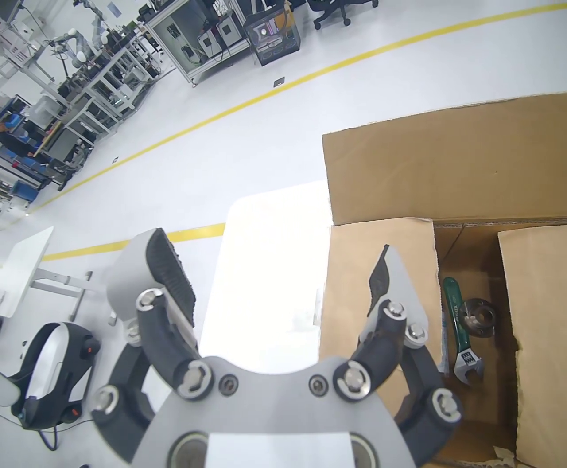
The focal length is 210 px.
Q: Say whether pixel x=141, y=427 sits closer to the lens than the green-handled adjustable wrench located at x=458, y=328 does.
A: yes
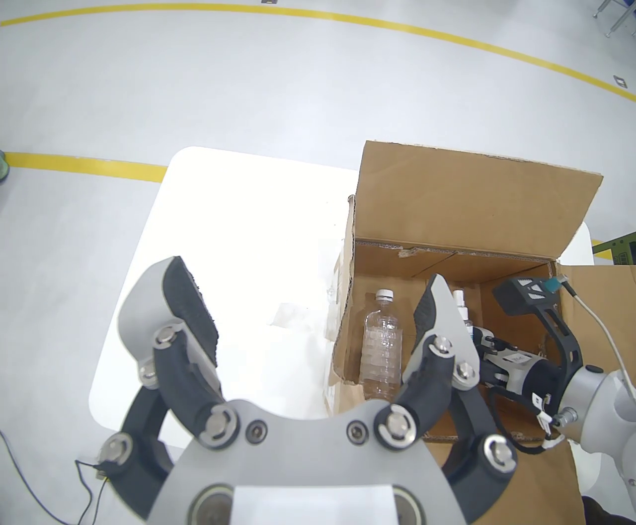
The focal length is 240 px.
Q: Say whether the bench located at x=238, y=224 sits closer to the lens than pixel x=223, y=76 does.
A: yes
